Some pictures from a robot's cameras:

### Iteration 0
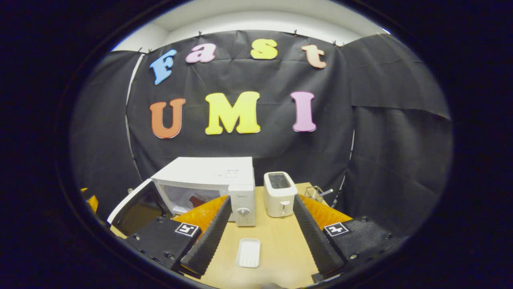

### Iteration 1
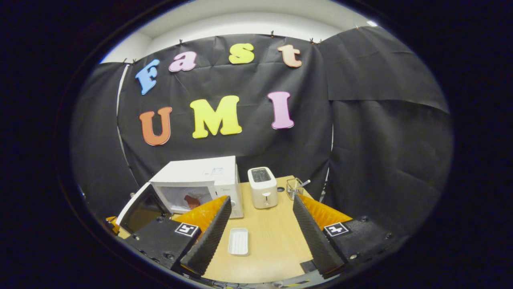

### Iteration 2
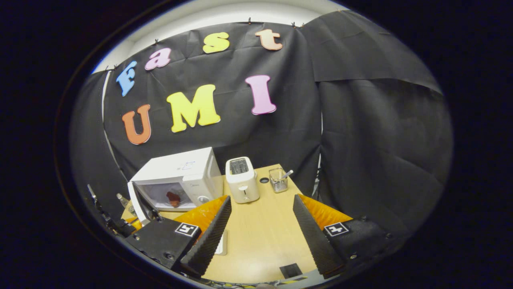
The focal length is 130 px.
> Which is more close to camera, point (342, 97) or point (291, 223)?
point (291, 223)
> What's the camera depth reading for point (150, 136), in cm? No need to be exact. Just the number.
68
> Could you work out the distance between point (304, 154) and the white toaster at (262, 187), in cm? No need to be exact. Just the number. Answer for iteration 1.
60
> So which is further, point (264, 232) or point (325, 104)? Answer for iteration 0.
point (325, 104)
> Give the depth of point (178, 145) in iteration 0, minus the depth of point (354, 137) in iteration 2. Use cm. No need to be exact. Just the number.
12
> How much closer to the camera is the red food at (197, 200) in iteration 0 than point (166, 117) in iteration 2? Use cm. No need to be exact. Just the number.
20
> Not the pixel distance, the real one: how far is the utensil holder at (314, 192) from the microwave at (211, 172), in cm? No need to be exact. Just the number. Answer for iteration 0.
51
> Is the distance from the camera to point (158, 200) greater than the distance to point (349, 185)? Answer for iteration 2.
No.
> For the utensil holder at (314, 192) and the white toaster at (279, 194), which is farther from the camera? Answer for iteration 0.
utensil holder
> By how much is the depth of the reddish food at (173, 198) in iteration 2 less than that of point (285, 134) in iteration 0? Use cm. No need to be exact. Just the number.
32
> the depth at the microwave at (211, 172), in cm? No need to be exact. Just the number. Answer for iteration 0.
46
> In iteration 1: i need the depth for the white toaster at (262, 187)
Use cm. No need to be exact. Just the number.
55
